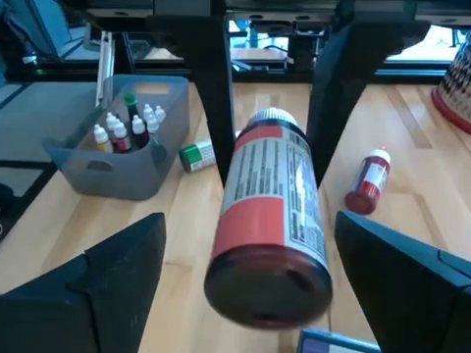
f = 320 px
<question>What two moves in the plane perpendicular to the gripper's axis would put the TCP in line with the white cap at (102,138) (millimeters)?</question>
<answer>Left by 190 mm; down by 58 mm</answer>
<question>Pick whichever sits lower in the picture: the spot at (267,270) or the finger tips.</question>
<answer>The spot at (267,270)</answer>
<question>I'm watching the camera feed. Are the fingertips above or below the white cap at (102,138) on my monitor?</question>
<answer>Below</answer>
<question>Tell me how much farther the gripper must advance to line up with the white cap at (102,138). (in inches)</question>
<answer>13.7 in</answer>
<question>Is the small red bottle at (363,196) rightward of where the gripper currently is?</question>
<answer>Yes</answer>
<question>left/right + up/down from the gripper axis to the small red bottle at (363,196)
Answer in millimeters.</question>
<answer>Right by 141 mm; down by 93 mm</answer>
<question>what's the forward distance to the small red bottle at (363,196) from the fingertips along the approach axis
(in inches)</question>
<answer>9.0 in</answer>
